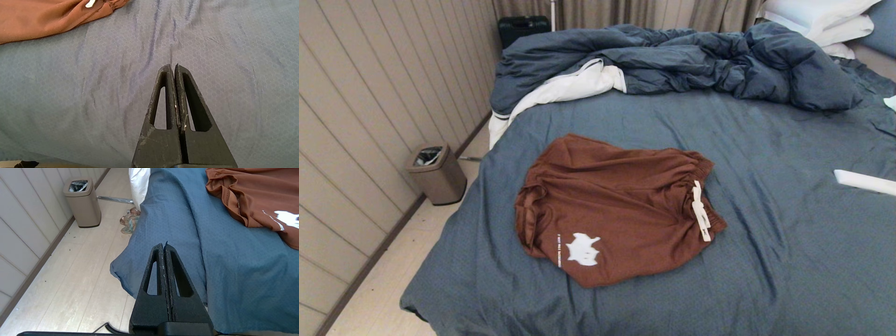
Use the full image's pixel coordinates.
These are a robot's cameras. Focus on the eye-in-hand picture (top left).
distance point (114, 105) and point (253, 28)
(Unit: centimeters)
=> ~24.4cm
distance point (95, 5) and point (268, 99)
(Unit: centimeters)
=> ~30.5cm
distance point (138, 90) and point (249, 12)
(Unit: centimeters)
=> ~22.9cm
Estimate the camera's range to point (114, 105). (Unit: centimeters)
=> Its depth is about 26.6cm.
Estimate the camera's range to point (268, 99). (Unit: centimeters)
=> Depth: 24.5cm.
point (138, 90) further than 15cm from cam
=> Yep.
